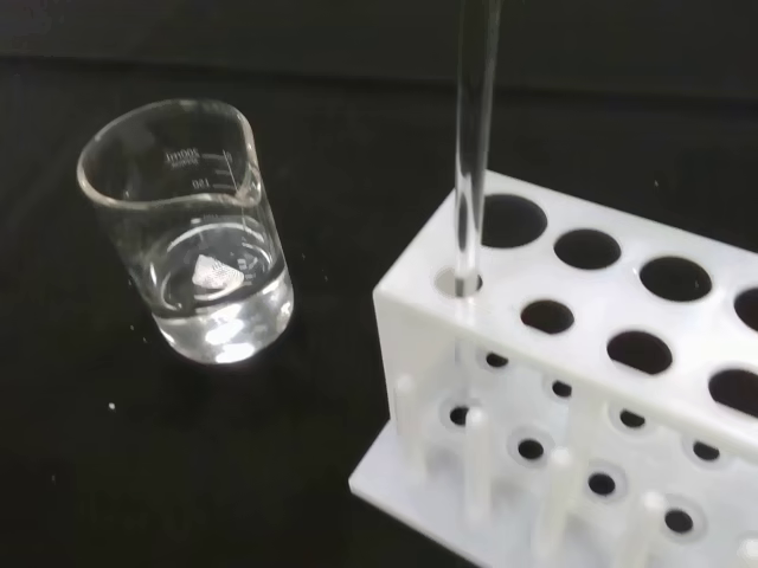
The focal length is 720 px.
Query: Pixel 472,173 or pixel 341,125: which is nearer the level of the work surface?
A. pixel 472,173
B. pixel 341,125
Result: B.
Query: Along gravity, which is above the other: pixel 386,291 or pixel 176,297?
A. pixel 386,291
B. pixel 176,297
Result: A.
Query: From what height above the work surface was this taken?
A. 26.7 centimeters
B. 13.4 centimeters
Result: A.
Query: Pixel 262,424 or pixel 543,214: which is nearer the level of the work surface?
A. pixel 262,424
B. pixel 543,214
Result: A.
